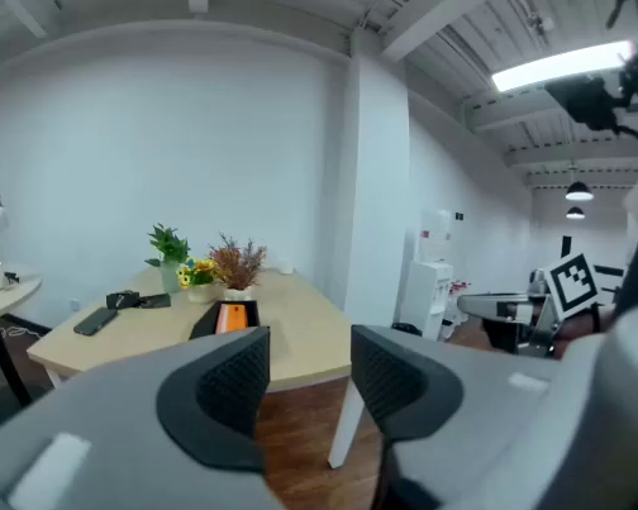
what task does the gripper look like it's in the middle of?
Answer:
unclear, maybe approaching the table
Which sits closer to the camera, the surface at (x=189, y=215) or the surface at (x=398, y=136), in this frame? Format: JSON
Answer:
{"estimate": "surface at (x=189, y=215)"}
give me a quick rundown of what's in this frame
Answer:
A wide-angle view past grey and black gripper fingers toward a light wood table with plants, a dark phone-like object and a black and orange item, in a white-walled room with a wood-look floor.
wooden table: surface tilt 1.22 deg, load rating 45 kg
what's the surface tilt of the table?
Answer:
1.22 deg
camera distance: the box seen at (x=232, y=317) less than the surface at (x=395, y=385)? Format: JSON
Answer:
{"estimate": false}
